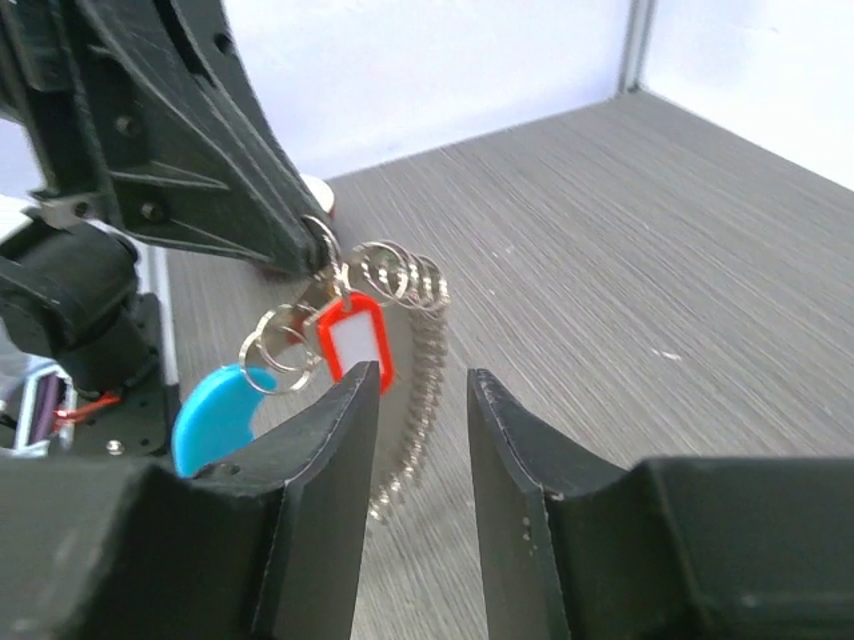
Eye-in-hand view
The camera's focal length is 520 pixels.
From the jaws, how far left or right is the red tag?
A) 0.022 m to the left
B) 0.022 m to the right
A
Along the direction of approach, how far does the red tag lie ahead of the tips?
0.024 m.
